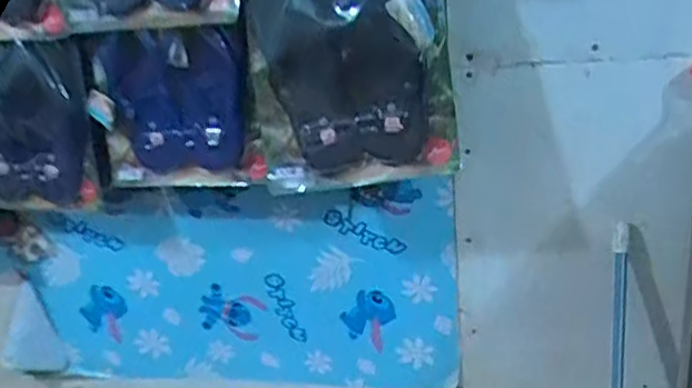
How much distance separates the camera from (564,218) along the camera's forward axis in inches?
39.87

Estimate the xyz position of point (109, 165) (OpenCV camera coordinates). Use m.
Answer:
(-0.331, -0.041, 1.005)

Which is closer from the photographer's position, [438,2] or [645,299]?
[438,2]

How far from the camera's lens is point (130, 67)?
92.5 cm

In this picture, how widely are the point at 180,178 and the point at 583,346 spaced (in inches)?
26.12

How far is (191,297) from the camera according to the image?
3.904 feet

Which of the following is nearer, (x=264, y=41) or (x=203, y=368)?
(x=264, y=41)

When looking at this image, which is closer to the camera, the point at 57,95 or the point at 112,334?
the point at 57,95

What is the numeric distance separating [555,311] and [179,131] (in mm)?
610

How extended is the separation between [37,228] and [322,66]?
0.624 meters

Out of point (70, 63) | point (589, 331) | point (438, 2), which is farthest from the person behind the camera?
point (589, 331)

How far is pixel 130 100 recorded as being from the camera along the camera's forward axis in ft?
3.115

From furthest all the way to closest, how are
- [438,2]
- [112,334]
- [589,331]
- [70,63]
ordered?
[112,334]
[589,331]
[70,63]
[438,2]

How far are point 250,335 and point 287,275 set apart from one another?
14.4 cm

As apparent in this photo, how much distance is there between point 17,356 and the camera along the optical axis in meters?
1.311

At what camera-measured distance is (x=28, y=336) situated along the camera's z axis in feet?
4.231

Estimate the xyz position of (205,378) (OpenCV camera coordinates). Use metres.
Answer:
(-0.248, 0.326, 1.271)

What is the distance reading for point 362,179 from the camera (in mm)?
868

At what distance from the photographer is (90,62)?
37.12 inches

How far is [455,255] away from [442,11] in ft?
1.229

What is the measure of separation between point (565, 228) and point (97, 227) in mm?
724

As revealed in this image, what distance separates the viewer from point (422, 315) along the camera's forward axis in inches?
44.24

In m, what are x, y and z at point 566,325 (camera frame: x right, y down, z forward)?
(0.337, 0.201, 1.089)
